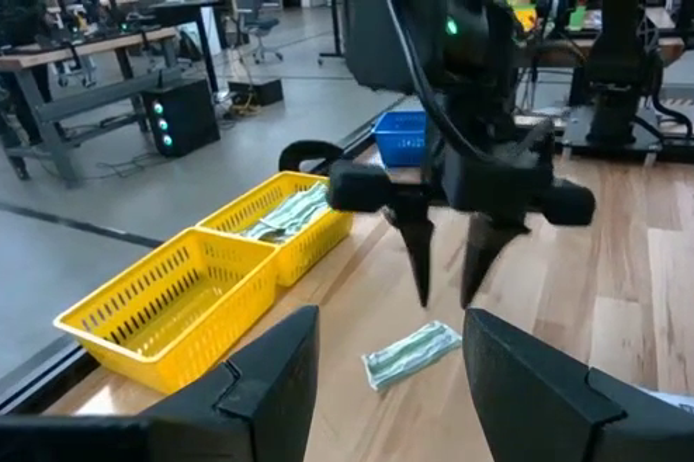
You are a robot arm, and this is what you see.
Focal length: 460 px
Q1. distance gripper fingertips→the yellow bin located at (166, 316)? Measure in centimeters. Leave out the unit.
A1. 36.8

